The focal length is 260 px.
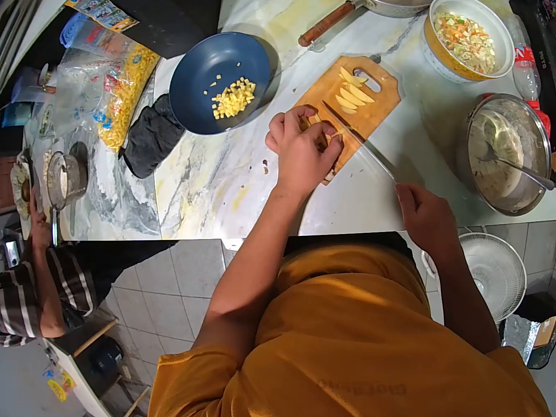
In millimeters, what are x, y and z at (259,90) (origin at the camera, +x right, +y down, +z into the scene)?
(-39, -204, 407)

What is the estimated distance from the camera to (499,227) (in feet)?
3.654

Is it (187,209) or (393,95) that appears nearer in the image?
(393,95)

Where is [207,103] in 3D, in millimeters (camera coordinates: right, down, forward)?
(-142, -199, 444)

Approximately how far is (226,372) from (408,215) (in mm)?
320

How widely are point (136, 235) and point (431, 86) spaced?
27.71 inches

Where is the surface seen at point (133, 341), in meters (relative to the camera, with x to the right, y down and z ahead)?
(-1.454, 1.207, 1.904)

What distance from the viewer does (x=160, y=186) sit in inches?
20.04

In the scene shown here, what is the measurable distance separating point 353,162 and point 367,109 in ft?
0.316

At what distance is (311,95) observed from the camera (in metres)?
0.402

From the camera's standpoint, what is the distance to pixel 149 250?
1.253 m

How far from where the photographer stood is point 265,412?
161 millimetres

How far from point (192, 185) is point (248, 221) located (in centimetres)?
13.9

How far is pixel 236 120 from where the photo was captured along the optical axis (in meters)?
0.440

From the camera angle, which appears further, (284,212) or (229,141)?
(229,141)

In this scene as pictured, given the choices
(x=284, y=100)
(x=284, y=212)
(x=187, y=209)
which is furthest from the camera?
(x=187, y=209)

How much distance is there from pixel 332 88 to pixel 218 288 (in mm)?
369

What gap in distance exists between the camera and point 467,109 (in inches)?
14.10

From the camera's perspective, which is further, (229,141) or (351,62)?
(229,141)

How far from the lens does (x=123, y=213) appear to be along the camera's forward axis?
21.44 inches

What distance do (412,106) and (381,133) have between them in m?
0.083

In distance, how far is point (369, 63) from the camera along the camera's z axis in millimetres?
375

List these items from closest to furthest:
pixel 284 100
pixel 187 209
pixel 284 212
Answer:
pixel 284 212 → pixel 284 100 → pixel 187 209
